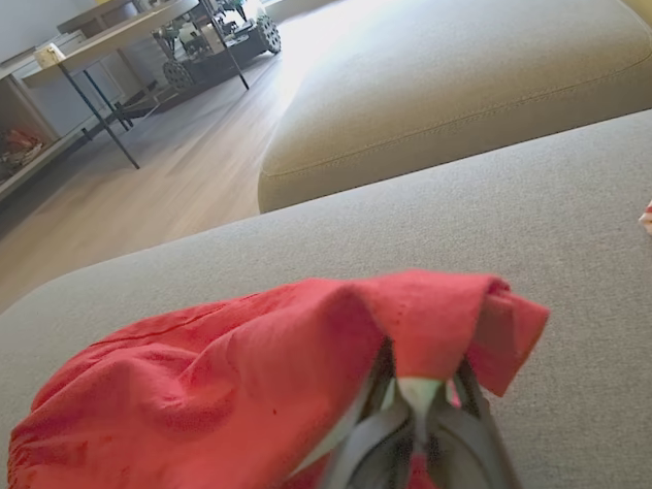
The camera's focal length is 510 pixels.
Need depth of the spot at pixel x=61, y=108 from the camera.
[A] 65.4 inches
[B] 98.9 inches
[B]
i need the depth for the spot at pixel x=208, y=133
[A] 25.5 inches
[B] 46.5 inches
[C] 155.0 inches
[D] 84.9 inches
[D]
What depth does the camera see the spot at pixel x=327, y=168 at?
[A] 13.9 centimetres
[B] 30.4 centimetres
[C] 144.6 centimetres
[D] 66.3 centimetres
[D]
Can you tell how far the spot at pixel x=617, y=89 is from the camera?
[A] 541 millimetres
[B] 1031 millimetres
[A]
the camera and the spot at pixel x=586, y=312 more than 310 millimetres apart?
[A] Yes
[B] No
[B]
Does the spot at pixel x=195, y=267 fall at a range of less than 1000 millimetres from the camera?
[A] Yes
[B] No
[A]
